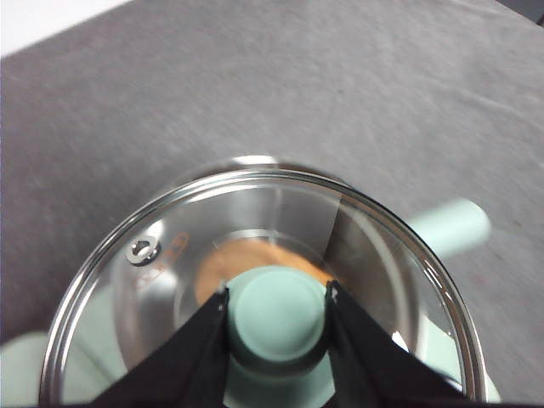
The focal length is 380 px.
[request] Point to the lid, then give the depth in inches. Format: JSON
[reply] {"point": [263, 280], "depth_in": 4}
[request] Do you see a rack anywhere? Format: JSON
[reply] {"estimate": false}
